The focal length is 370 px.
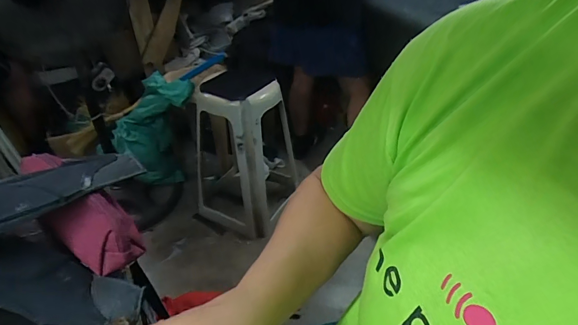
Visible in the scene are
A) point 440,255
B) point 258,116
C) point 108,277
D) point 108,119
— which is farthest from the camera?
point 108,119

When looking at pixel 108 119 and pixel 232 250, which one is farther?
pixel 108 119

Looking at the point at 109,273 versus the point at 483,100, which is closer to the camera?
the point at 483,100

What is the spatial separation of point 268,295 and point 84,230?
272 millimetres

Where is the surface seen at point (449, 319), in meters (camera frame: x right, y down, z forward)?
(0.087, 0.085, 0.197)

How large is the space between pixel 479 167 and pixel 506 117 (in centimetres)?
2.9

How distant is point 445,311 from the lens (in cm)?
20.0

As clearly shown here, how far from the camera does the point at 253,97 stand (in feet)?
3.717

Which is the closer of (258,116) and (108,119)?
(258,116)

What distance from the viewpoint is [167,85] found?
4.455 feet

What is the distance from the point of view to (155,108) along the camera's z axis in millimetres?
1405

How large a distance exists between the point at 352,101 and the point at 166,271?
0.951m

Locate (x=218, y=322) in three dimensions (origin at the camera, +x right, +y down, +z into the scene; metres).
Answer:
(-0.044, 0.100, 0.227)

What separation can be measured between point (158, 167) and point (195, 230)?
33.9 cm

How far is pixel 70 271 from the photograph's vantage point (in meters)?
0.413

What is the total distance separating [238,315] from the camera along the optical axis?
23.7 cm

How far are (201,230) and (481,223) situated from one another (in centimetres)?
134.4

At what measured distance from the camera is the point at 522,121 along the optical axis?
0.607 ft

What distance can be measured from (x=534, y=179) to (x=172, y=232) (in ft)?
4.719

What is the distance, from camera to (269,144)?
1723 millimetres

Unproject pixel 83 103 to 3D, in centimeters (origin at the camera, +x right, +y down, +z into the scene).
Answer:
(-91.1, -26.1, 162.2)

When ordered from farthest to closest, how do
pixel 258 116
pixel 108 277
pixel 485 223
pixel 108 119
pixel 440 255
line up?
pixel 108 119 → pixel 258 116 → pixel 108 277 → pixel 440 255 → pixel 485 223

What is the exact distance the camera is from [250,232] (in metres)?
1.385
